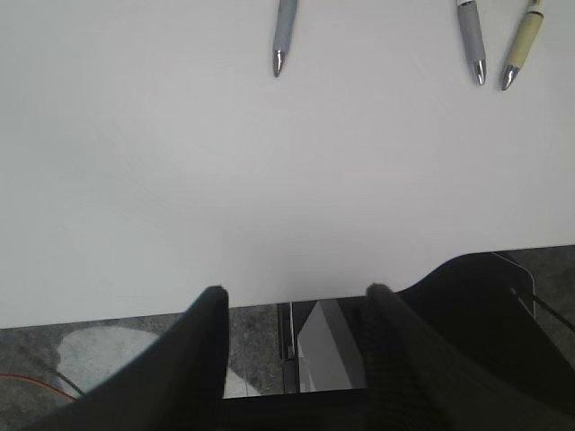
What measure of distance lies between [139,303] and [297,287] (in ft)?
0.368

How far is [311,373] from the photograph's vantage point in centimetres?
86.6

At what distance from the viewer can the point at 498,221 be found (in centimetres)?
32.2

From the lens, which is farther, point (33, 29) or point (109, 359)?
point (109, 359)

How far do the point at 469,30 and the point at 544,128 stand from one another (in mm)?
90

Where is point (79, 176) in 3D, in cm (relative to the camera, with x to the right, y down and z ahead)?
(-14.3, -1.7, 30.3)

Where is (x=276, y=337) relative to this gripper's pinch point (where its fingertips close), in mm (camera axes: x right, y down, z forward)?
(-33, 309, 987)

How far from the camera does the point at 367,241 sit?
318 mm

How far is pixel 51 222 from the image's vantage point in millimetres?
305

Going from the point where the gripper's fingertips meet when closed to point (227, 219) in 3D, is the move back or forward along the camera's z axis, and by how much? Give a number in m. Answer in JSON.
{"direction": "forward", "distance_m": 0.191}

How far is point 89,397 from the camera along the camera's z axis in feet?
0.230

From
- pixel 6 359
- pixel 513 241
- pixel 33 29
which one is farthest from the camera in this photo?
pixel 6 359

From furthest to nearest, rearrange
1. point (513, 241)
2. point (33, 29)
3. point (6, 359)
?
point (6, 359) → point (513, 241) → point (33, 29)

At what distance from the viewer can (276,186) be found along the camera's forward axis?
312mm

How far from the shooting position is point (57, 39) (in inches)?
11.66

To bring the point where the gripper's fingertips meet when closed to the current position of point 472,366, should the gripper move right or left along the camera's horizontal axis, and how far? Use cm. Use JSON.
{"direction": "right", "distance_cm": 3.1}

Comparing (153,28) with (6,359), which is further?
(6,359)

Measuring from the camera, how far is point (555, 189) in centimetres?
32.3

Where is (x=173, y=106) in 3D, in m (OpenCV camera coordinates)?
(-0.079, -0.065, 0.304)

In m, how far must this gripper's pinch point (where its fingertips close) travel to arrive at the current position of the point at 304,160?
0.201

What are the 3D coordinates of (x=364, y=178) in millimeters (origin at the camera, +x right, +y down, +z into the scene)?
(54, -16, 315)

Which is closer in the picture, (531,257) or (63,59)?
(63,59)

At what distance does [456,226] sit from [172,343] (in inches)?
10.83

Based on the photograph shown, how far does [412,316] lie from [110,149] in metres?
0.261

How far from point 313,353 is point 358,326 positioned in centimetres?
21.1

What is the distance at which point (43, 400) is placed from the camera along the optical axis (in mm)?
1138

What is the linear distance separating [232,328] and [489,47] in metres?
0.935
